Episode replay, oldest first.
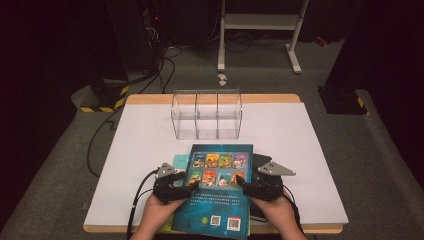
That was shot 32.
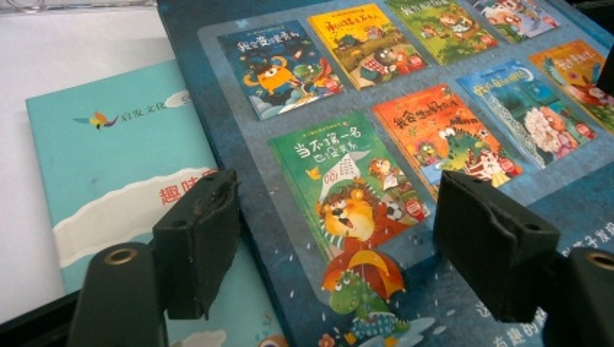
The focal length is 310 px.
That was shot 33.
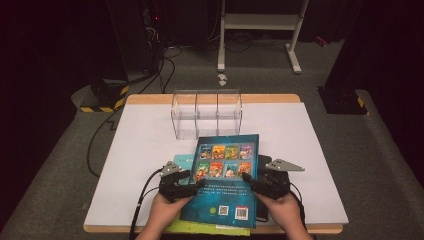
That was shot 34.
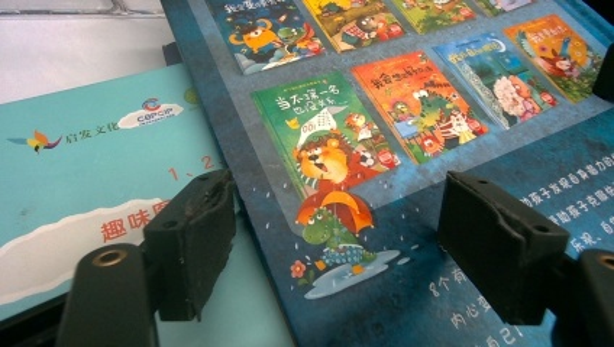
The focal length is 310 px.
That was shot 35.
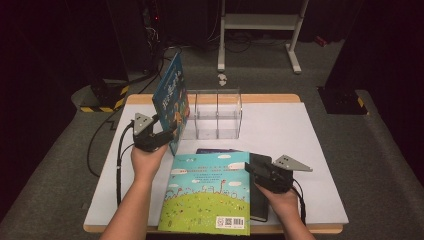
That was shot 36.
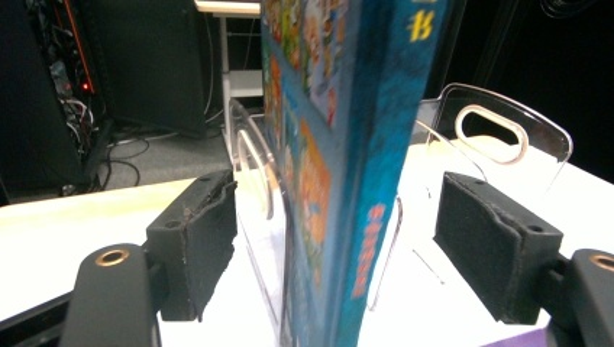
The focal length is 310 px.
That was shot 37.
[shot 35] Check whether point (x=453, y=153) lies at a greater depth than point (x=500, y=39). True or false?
False
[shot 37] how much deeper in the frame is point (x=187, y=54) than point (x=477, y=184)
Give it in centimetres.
133.0 cm
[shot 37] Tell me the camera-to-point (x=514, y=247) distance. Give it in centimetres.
6.9 cm
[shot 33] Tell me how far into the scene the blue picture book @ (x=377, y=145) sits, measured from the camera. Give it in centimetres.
9.8 cm
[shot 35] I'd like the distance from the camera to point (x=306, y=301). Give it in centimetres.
7.5 cm
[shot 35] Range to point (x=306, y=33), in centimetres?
12.1 cm
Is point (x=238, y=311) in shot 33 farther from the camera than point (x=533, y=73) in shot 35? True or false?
False
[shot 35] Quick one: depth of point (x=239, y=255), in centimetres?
8.4 cm
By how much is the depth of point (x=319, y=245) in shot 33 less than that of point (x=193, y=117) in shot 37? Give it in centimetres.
141.9 cm
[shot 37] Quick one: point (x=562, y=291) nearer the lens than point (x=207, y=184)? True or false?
True
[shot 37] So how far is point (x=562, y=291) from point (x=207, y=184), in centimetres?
8.7 cm
